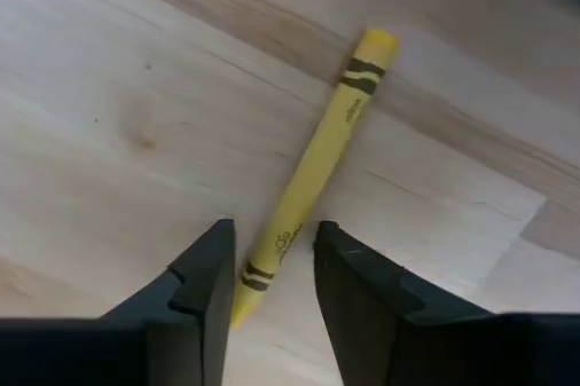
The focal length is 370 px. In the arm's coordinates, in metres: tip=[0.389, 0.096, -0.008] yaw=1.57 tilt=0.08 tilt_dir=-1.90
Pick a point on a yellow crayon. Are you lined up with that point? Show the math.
Yellow crayon: pixel (322, 158)
Where the gripper would land: (280, 242)
Error right in the image ≈ 0.010 m
Error up in the image ≈ 0.026 m
Image right, in the arm's axes = (cos(yaw), sin(yaw)) = (cos(1.57), sin(1.57)) = (0.001, 1.000)
Image up, in the arm's axes = (-sin(yaw), cos(yaw)) = (-1.000, 0.001)
Move = error right * image right + error up * image up = 0.010 * (0.001, 1.000) + 0.026 * (-1.000, 0.001) = (-0.026, 0.010) m
Target = tip + move = (0.389, 0.096) + (-0.026, 0.010) = (0.363, 0.106) m
Length of the move = sqrt((-0.026)^2 + 0.010^2) = 0.028 m
Lined up (within 0.02 m)? 0.028 >= 0.02, so no
